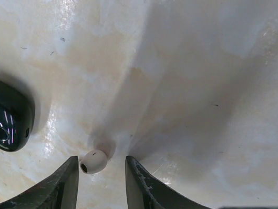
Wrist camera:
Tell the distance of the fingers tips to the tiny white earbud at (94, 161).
0.005m
